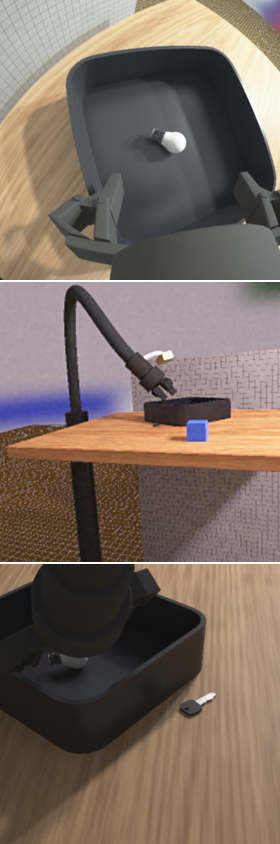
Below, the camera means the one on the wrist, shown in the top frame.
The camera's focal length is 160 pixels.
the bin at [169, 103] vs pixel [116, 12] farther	pixel [116, 12]
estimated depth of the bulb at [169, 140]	165 millimeters
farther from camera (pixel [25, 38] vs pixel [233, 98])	pixel [25, 38]
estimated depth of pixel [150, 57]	161 millimeters
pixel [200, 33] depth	251 millimeters
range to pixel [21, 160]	158 millimeters
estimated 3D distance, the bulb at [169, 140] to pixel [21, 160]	184 millimeters
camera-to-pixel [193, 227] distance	153 millimeters
